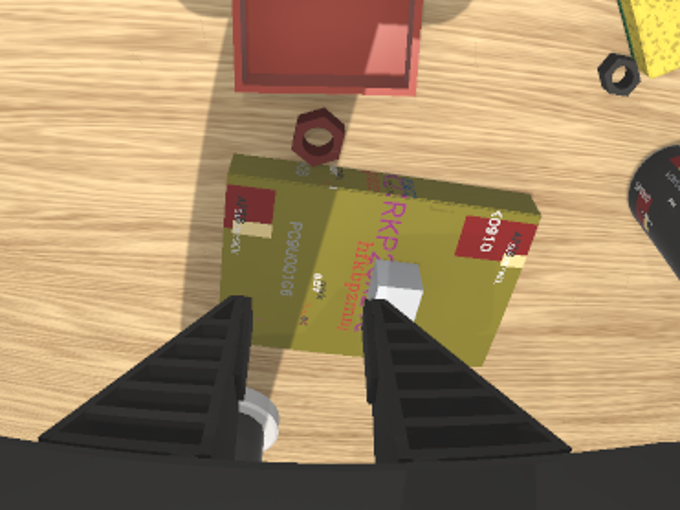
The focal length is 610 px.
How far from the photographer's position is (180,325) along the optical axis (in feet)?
1.655

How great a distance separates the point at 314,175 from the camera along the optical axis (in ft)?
1.327

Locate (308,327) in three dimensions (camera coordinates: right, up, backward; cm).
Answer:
(-2.4, -5.6, -46.4)

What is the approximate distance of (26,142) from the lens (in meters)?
0.403

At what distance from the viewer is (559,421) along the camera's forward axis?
1.934 ft

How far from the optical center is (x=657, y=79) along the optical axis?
1.251ft

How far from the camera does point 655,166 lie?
0.402 meters

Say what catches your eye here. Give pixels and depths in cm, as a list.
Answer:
- block (396, 285): 40.6 cm
- book (338, 239): 41.8 cm
- tray (327, 19): 35.7 cm
- nut (318, 151): 40.3 cm

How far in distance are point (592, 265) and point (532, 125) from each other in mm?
143

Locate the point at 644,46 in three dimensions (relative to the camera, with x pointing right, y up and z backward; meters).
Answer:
(0.197, 0.131, -0.342)

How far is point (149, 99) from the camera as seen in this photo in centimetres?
38.8

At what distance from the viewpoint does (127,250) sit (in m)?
0.459
